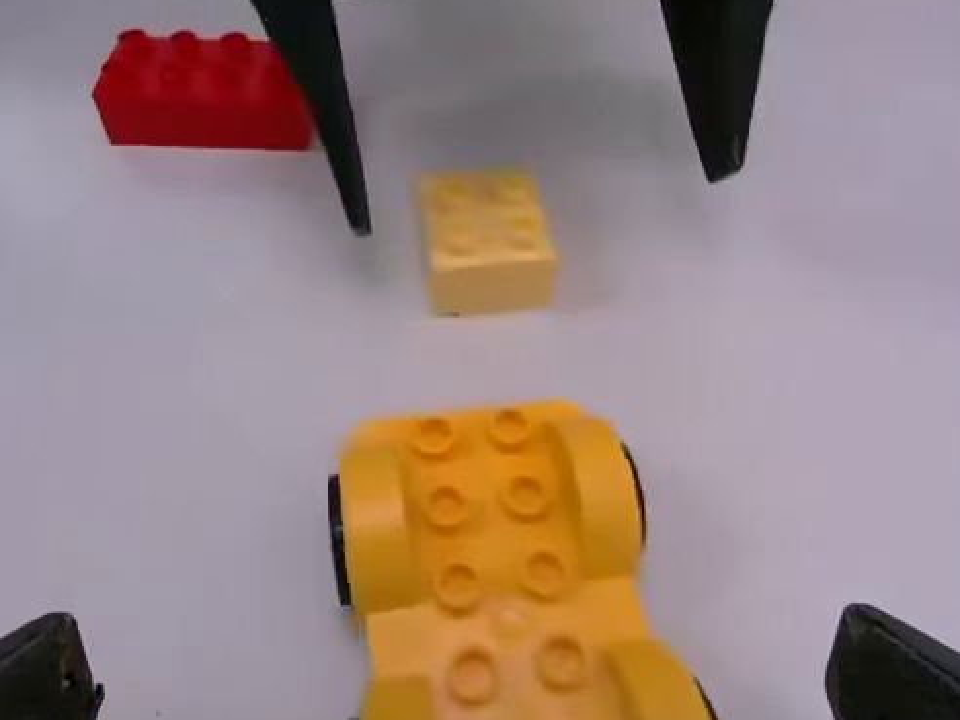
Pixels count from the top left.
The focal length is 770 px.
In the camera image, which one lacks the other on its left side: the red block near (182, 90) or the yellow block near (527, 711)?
the red block
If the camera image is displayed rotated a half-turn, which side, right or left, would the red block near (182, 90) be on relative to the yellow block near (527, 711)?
right
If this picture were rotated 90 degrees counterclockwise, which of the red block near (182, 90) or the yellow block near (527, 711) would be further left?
the red block
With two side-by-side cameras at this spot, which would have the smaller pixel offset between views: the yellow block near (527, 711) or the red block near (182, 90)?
the red block
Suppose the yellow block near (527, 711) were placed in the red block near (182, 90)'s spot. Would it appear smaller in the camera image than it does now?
yes
